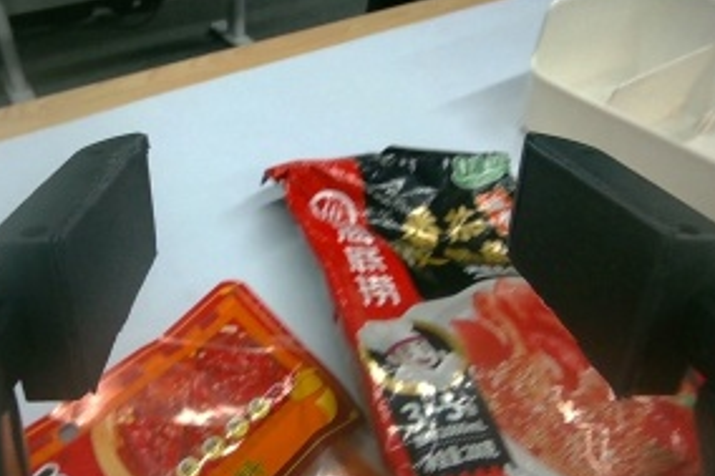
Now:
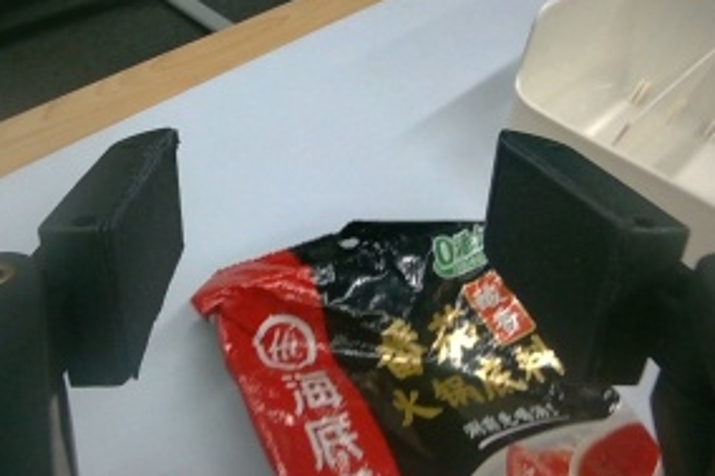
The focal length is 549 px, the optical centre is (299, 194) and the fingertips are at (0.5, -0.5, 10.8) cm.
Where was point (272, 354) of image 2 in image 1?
[323, 212]
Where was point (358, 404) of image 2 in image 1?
[385, 247]
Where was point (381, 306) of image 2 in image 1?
[409, 198]
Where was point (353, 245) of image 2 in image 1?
[390, 158]
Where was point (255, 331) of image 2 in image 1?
[312, 196]
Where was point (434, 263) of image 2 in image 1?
[452, 174]
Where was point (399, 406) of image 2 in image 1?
[416, 256]
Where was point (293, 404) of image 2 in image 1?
[337, 236]
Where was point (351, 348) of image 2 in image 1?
[384, 218]
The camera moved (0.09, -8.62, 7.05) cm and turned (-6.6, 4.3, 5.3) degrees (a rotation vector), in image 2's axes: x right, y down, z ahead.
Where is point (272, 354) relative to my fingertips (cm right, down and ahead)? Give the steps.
Match in image 1: (323, 212)
Lens distortion: small
Corrected for the turn = (323, 212) rotated by (6.6, -4.3, -5.3) degrees = (280, 148)
Shift in y = 148 - 354 = -206 px
Pixels from centre = 148 - 194 = -46 px
Depth = (focal length * move down - pixels from centre * move ahead) / shift = (549 * (-8.62) - (-46) * 7.05) / (-206) = (-4732.38 - (-324.3)) / (-206) = -4408.08 / (-206) = 21.4 cm
Right of the camera = (x - centre x) * depth / focal length = (272 - 299) * 21.4 / 549 = -1.1 cm
Down from the camera = (y - centre y) * depth / focal length = (354 - 194) * 21.4 / 549 = 6.2 cm
Offset = (right, down, depth) - fingertips = (-1.1, 6.2, 21.4) - (0.5, -0.5, 10.8) = (-1.6, 6.7, 10.6) cm
If I closed now, would that point be between the fingertips? no
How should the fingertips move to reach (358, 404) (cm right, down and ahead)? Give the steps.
Match in image 1: (385, 247)
Lens distortion: small
Corrected for the turn = (385, 247) rotated by (6.6, -4.3, -5.3) degrees = (345, 177)
Shift in y = 177 - 404 = -227 px
Pixels from centre = 177 - 194 = -17 px
Depth = (focal length * move down - pixels from centre * move ahead) / shift = (549 * (-8.62) - (-17) * 7.05) / (-227) = (-4732.38 - (-119.85)) / (-227) = -4612.53 / (-227) = 20.3 cm
Right of the camera = (x - centre x) * depth / focal length = (358 - 299) * 20.3 / 549 = 2.2 cm
Down from the camera = (y - centre y) * depth / focal length = (404 - 194) * 20.3 / 549 = 7.8 cm
Offset = (right, down, depth) - fingertips = (2.2, 7.8, 20.3) - (0.5, -0.5, 10.8) = (1.7, 8.3, 9.5) cm
If I closed now, would that point be between the fingertips? no
